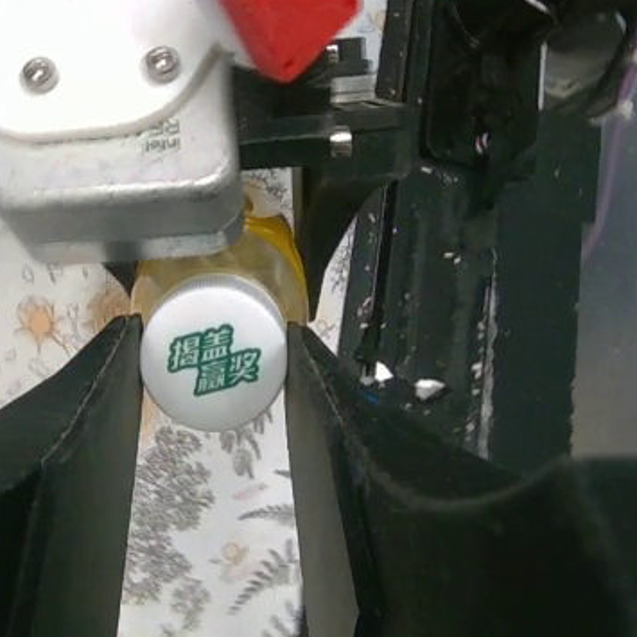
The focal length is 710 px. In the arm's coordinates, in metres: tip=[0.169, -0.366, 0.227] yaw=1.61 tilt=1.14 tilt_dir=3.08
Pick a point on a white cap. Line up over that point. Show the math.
White cap: at (212, 349)
Spot straight below the gripper: (214, 337)
Offset right in the picture ≈ -0.002 m
Offset up in the picture ≈ -0.004 m
Picture right, in the arm's axes = (cos(yaw), sin(yaw)) = (cos(1.61), sin(1.61)) = (-0.039, 0.999)
Picture up, in the arm's axes = (-sin(yaw), cos(yaw)) = (-0.999, -0.039)
Move = offset right × picture right + offset up × picture up = -0.002 × (-0.039, 0.999) + (-0.004) × (-0.999, -0.039) = (0.004, -0.002) m
New position = tip + move = (0.169, -0.366) + (0.004, -0.002) = (0.173, -0.368) m
Length of the move = √(0.004² + (-0.002)²) = 0.004 m
Lined up before the move (within 0.02 m)? 0.004 < 0.02, so yes
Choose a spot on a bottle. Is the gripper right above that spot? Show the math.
Bottle: at (218, 313)
Spot straight below the gripper: (214, 337)
Offset right in the picture ≈ -0.002 m
Offset up in the picture ≈ 0.003 m
Picture right, in the arm's axes = (cos(yaw), sin(yaw)) = (cos(1.61), sin(1.61)) = (-0.039, 0.999)
Picture up, in the arm's axes = (-sin(yaw), cos(yaw)) = (-0.999, -0.039)
Move = offset right × picture right + offset up × picture up = -0.002 × (-0.039, 0.999) + 0.003 × (-0.999, -0.039) = (-0.003, -0.002) m
New position = tip + move = (0.169, -0.366) + (-0.003, -0.002) = (0.166, -0.368) m
Length of the move = √((-0.003)² + (-0.002)²) = 0.004 m
Lined up (within 0.02 m)? 0.004 < 0.02, so yes
